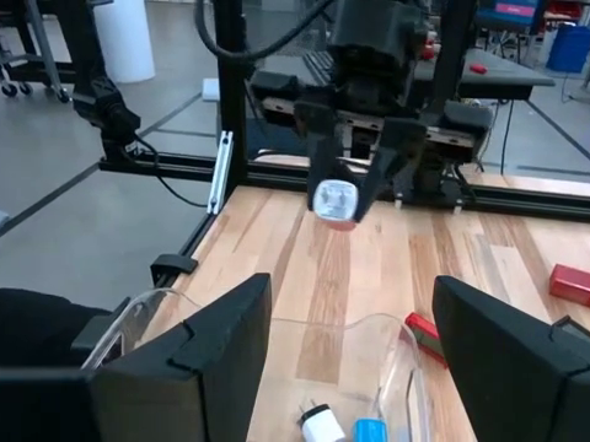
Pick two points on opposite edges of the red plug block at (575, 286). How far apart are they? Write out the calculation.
True size ≈ 4.4 cm
Endpoints: (571, 300), (580, 270)
Size in the image = √((580 − 571)² + (300 − 270)²) = 31 px
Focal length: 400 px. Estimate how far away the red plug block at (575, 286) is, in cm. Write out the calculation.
Depth = focal length × true size / size in the image = 400 × 4.4 / 31 = 56.8 cm
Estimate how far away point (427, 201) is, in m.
0.733
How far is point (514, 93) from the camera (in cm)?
109.1
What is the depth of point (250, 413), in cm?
8.8
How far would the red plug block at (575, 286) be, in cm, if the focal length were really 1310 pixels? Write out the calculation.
Depth = focal length × true size / size in the image = 1310 × 4.4 / 31 = 185.9 cm
